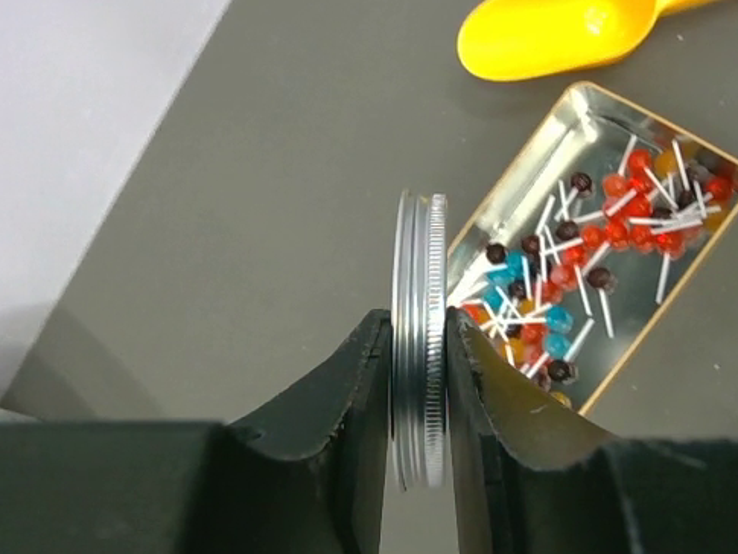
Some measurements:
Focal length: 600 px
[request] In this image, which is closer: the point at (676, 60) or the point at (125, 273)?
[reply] point at (676, 60)
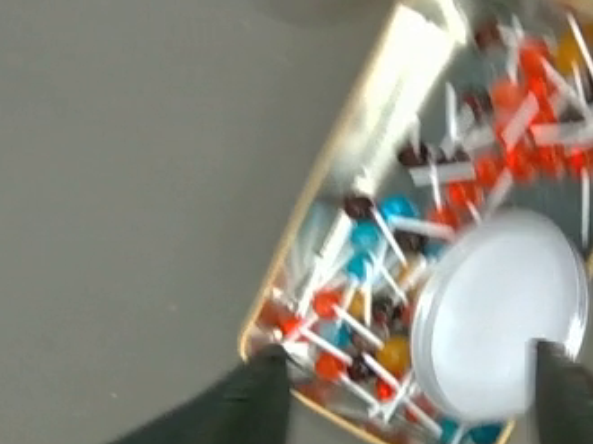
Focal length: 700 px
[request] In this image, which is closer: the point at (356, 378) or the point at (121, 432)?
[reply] point at (356, 378)
